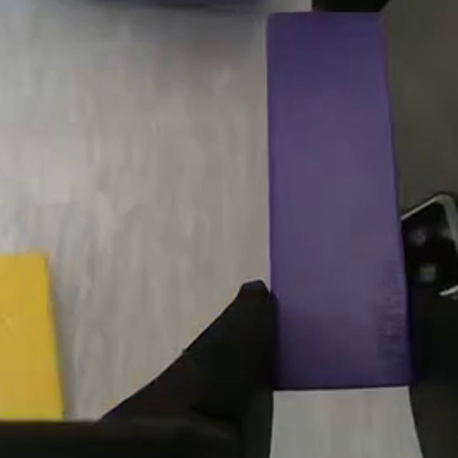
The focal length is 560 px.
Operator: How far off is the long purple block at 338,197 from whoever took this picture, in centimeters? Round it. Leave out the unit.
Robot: 11
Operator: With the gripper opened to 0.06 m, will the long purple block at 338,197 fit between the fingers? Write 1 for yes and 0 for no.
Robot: 1
